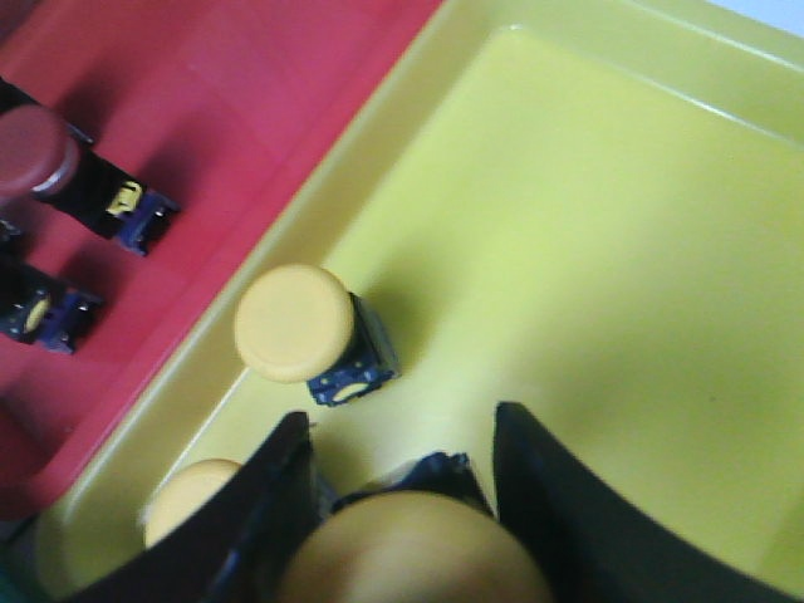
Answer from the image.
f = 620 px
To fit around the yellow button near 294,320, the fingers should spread 37mm.
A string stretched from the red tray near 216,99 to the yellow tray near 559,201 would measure 181mm.
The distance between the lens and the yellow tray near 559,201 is 263mm.
